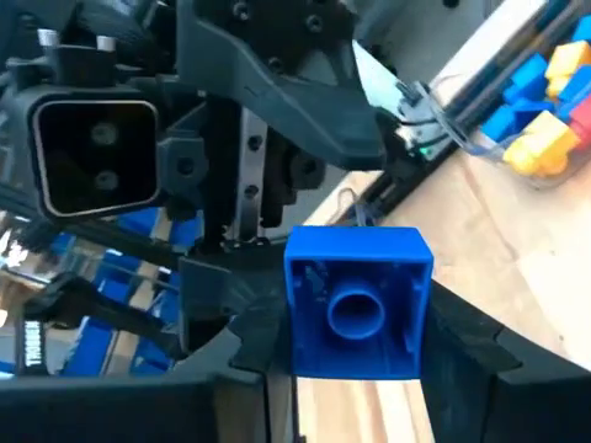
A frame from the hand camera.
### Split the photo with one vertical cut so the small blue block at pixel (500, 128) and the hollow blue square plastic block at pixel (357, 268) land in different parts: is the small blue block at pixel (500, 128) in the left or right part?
Right.

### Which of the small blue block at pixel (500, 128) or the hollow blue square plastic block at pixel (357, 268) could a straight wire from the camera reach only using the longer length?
The small blue block.

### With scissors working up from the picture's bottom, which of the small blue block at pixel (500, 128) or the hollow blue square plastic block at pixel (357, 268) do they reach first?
The hollow blue square plastic block.

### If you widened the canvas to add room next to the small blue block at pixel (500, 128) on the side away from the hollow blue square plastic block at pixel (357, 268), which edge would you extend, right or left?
Right.

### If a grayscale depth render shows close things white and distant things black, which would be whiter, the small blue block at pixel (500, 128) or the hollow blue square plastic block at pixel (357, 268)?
The hollow blue square plastic block.

